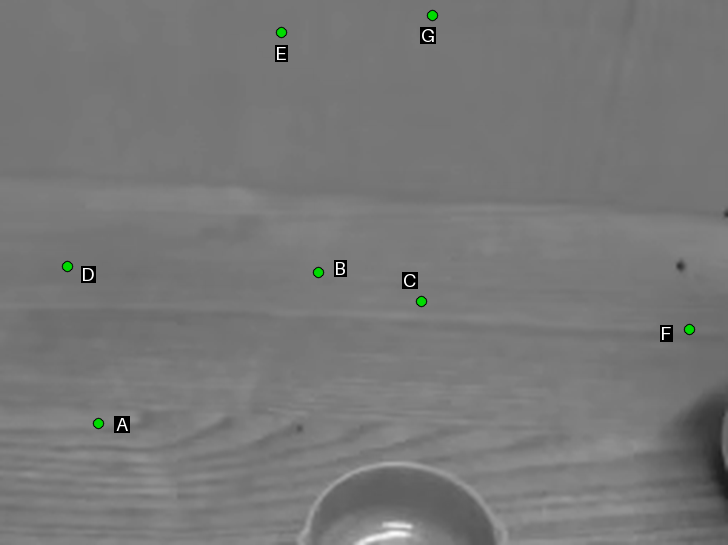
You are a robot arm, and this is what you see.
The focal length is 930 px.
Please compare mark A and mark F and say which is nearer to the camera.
I'd say mark A.
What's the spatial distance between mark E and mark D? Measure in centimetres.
Approximately 19.1 cm.
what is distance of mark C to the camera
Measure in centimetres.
Around 49.5 cm.
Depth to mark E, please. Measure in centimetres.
56.8 cm.
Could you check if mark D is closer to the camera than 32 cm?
No
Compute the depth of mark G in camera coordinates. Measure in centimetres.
It's about 56.5 cm away.
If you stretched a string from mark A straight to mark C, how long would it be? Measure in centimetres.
That's roughly 18.4 cm.
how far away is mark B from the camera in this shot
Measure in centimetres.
Maybe 51.8 cm.
